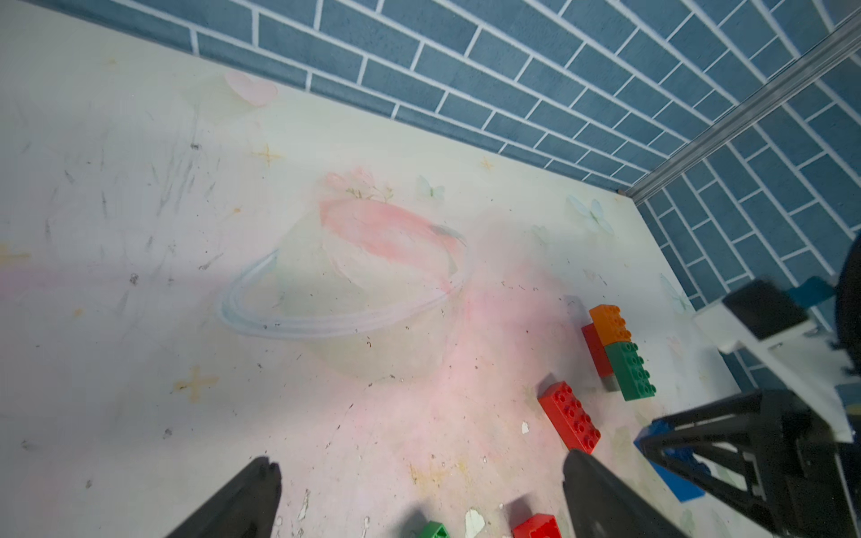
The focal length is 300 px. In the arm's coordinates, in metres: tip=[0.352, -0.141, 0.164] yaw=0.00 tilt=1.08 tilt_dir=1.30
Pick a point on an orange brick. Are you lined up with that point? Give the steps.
Orange brick: at (611, 329)
Spot straight below the gripper: (323, 473)
Offset right in the image: about 0.320 m
Offset up in the image: about 0.146 m
Image right, in the arm's axes = (cos(yaw), sin(yaw)) = (cos(0.00), sin(0.00)) = (1.000, 0.000)
Image up, in the arm's axes = (-sin(yaw), cos(yaw)) = (0.000, 1.000)
Move = offset right * image right + offset up * image up = 0.320 * (1.000, 0.000) + 0.146 * (0.000, 1.000) = (0.320, 0.146) m
Goal = tip + move = (0.352, -0.141) + (0.320, 0.146) = (0.672, 0.005) m
Length of the move = sqrt(0.320^2 + 0.146^2) = 0.352 m
Lined up (within 0.02 m)? 0.352 >= 0.02, so no
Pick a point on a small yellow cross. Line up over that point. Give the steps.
Small yellow cross: at (198, 382)
Spot straight below the gripper: (323, 473)
Offset right in the image: about -0.091 m
Offset up in the image: about 0.050 m
Image right, in the arm's axes = (cos(yaw), sin(yaw)) = (cos(0.00), sin(0.00)) = (1.000, 0.000)
Image up, in the arm's axes = (-sin(yaw), cos(yaw)) = (0.000, 1.000)
Move = offset right * image right + offset up * image up = -0.091 * (1.000, 0.000) + 0.050 * (0.000, 1.000) = (-0.091, 0.050) m
Goal = tip + move = (0.352, -0.141) + (-0.091, 0.050) = (0.261, -0.091) m
Length of the move = sqrt((-0.091)^2 + 0.050^2) = 0.104 m
Lined up before moving (within 0.02 m)? 0.104 >= 0.02, so no
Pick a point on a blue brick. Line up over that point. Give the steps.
Blue brick: at (297, 45)
Spot straight below the gripper: (323, 473)
Offset right in the image: about -0.103 m
Offset up in the image: about 0.407 m
Image right, in the arm's axes = (cos(yaw), sin(yaw)) = (cos(0.00), sin(0.00)) = (1.000, 0.000)
Image up, in the arm's axes = (-sin(yaw), cos(yaw)) = (0.000, 1.000)
Move = offset right * image right + offset up * image up = -0.103 * (1.000, 0.000) + 0.407 * (0.000, 1.000) = (-0.103, 0.407) m
Goal = tip + move = (0.352, -0.141) + (-0.103, 0.407) = (0.249, 0.266) m
Length of the move = sqrt((-0.103)^2 + 0.407^2) = 0.420 m
Lined up before moving (within 0.02 m)? 0.420 >= 0.02, so no
